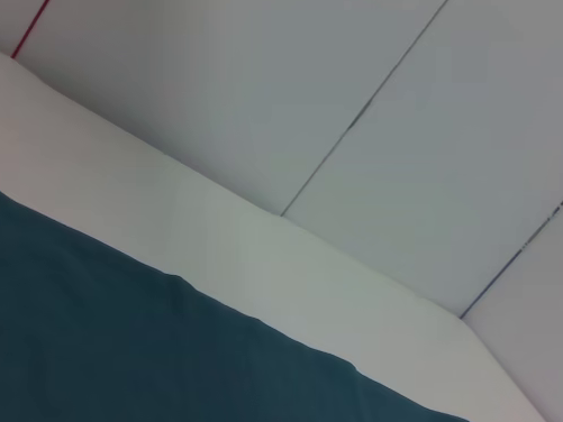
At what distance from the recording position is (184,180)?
2.612 feet

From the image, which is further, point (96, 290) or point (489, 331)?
point (489, 331)

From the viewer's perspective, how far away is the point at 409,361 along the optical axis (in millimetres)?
775

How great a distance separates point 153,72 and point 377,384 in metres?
0.445

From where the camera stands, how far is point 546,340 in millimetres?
997

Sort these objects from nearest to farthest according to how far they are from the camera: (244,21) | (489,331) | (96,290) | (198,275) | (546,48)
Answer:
(96,290), (198,275), (244,21), (546,48), (489,331)

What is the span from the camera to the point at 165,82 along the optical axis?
82.8cm

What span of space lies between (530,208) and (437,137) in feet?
0.705

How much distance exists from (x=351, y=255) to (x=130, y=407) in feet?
2.149

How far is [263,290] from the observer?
26.34 inches

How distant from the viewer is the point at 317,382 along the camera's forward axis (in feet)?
1.857

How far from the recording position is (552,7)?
2.984ft

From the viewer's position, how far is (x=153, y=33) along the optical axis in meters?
0.799

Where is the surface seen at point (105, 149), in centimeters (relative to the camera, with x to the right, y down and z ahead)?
(-18.4, -6.4, 71.3)

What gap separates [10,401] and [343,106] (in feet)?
2.127

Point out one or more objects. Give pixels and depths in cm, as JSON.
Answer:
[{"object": "wall", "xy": [363, 74], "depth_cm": 88.5}]

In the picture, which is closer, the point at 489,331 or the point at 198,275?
the point at 198,275

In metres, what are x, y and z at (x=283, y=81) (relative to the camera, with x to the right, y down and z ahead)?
(0.003, -0.164, 0.862)
